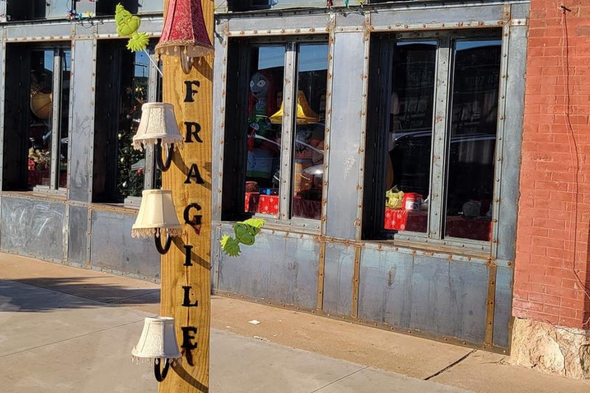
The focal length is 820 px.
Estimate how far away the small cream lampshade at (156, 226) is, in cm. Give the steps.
Edge pixels: (161, 188), (161, 255)
Physical span ~ 19.6 cm
Span in the image = 255 - 188 = 67 px
Distance = focal length * physical span / span in the image = 820 * 19.6 / 67 = 239.9 cm
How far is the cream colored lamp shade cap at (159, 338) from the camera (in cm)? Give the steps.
Edge pixels: (131, 351), (180, 351)
Physical span ~ 14.4 cm
Span in the image = 180 - 131 = 49 px
Distance = focal length * physical span / span in the image = 820 * 14.4 / 49 = 241.0 cm
